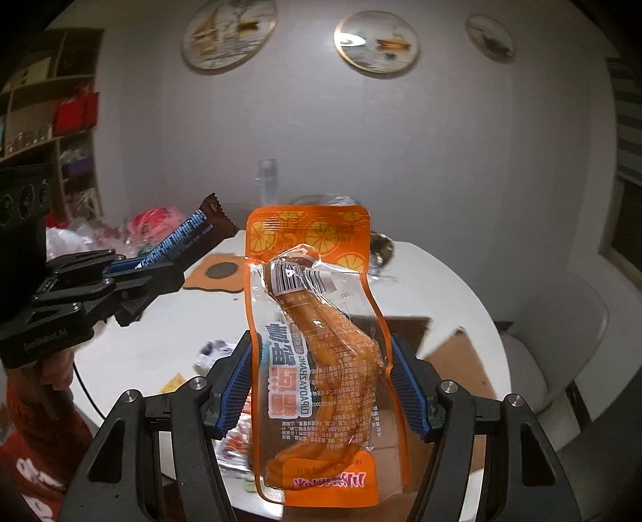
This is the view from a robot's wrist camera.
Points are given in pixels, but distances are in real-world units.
Estimate the distance that separates the spot at (229, 241) and the spot at (159, 184).
Answer: approximately 99.8 cm
The spot at (518, 354) is how far from the camera?
Answer: approximately 73.8 cm
Say the depth of the spot at (320, 351).
Answer: approximately 11.3 cm
Please tell me the depth of the spot at (395, 197) as seen from the camera.
Answer: approximately 120.5 cm
How far away from the viewer does the spot at (259, 365) sit?
Answer: approximately 10.7 cm
The spot at (433, 340) further away than the spot at (159, 184)? Write 1 for yes and 0 for no.
Answer: 0
The spot at (229, 241) is how far from the camera?
Answer: approximately 84.3 cm
